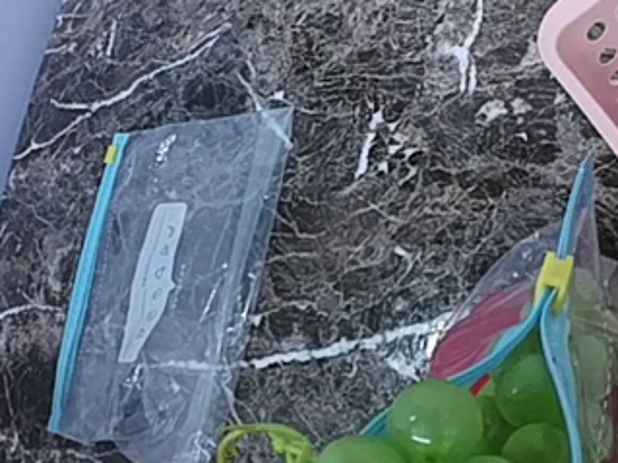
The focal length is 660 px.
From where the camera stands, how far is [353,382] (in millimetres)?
316

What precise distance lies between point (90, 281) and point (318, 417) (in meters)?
0.223

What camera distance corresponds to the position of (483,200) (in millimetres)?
303

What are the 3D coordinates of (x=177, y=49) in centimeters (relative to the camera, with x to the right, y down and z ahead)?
(-10.1, -14.0, 49.1)

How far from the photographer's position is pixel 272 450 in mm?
333

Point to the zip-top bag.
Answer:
(599, 386)

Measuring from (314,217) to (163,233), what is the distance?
121 mm

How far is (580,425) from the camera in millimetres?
123

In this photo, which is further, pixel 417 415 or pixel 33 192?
pixel 33 192

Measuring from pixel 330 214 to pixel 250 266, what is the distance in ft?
0.183

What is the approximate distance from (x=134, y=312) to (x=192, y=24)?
0.222 m

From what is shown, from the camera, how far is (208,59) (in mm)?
463

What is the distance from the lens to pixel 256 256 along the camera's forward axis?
1.230 feet

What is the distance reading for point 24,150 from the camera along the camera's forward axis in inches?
23.80

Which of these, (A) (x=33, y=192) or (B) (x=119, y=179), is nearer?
(B) (x=119, y=179)

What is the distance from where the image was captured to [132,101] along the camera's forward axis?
1.660 ft

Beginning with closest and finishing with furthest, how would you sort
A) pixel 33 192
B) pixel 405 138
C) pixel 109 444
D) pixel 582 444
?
1. pixel 582 444
2. pixel 405 138
3. pixel 109 444
4. pixel 33 192

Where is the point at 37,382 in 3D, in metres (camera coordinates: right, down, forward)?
(-0.213, 0.116, 0.482)
